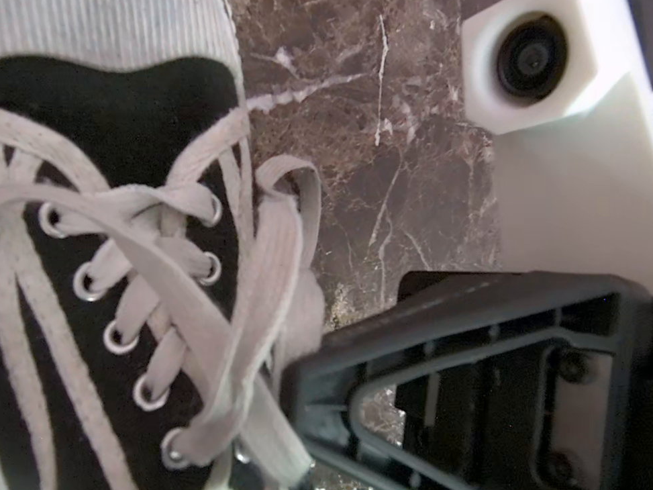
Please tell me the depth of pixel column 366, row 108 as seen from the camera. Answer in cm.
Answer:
Roughly 22.8 cm.
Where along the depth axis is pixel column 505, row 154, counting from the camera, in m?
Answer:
About 0.152 m from the camera.
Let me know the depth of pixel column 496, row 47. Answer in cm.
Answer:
That's 13.8 cm.
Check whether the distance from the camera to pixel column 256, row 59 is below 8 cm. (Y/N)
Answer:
N
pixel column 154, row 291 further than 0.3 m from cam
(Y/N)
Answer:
N
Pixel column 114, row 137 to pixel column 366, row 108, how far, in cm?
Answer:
My estimate is 14.3 cm.
